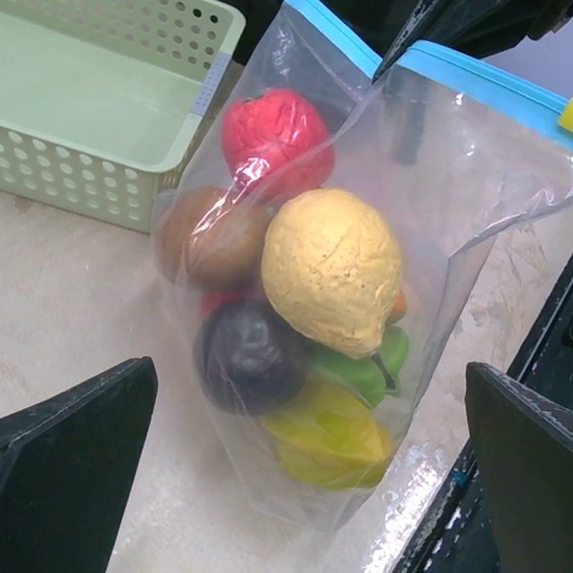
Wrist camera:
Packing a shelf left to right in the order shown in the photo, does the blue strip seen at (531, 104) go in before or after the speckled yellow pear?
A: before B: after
B: after
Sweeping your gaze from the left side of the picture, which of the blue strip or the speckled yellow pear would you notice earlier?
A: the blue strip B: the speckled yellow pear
B: the speckled yellow pear
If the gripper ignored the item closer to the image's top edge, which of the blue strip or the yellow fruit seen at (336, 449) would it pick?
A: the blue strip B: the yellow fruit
B: the yellow fruit
